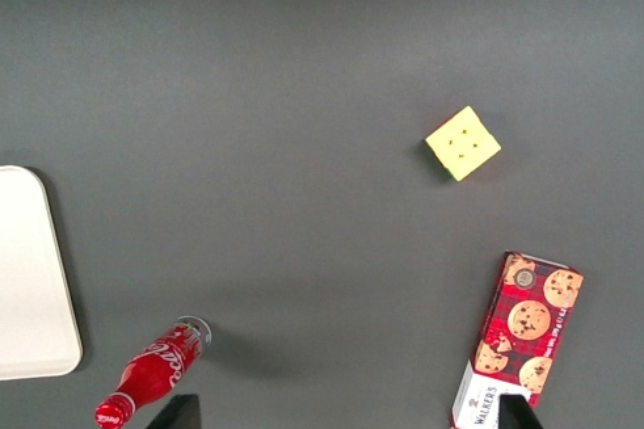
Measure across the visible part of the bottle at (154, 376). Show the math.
Actual span ≈ 4.8 cm
Endpoints: (137, 356), (167, 391)
Span in pixels = √((167 − 137)² + (391 − 356)²) = 46 px
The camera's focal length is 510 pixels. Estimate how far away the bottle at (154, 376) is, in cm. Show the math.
Distance = focal length × actual span ÷ span in pixels = 510 × 4.8 ÷ 46 = 53.2 cm
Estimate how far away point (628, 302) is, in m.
0.611
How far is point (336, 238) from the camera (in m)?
0.603
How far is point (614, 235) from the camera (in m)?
0.595
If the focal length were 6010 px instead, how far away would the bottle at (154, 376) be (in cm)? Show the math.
Distance = focal length × actual span ÷ span in pixels = 6010 × 4.8 ÷ 46 = 627.1 cm
